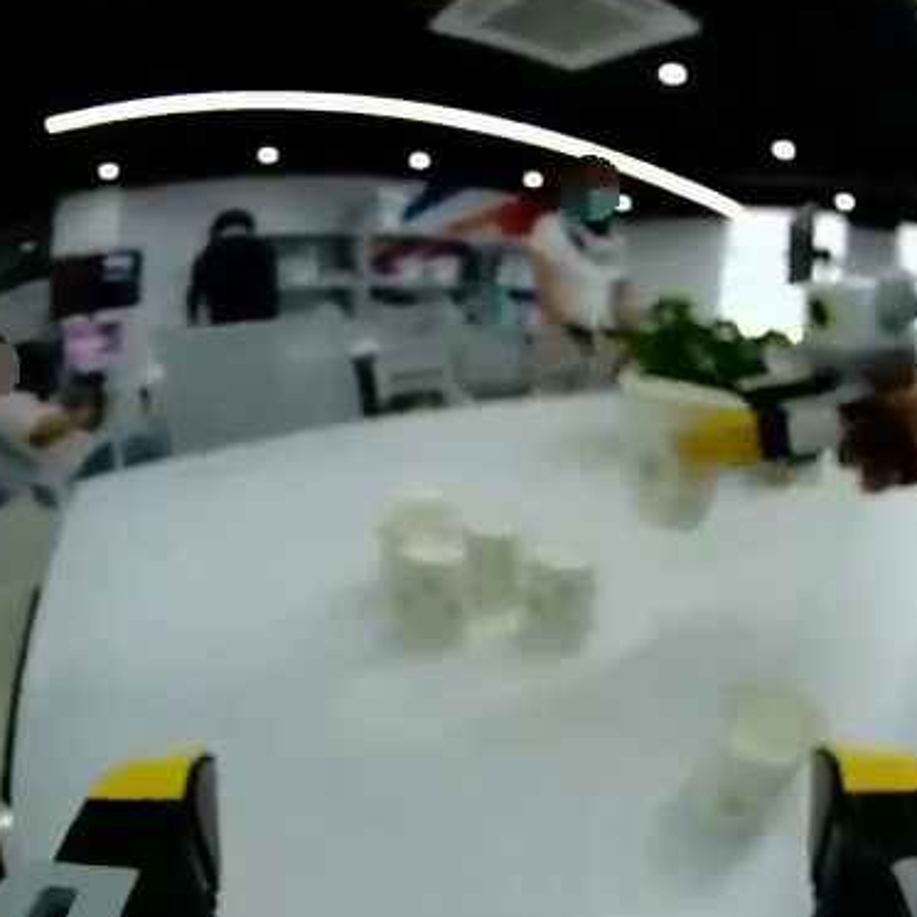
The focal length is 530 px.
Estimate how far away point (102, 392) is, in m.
2.274
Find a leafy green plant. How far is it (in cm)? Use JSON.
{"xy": [674, 347], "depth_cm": 80.8}
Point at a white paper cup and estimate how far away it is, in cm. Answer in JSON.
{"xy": [559, 576], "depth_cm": 39.6}
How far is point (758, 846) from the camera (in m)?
0.248
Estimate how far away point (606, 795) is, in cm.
29.6
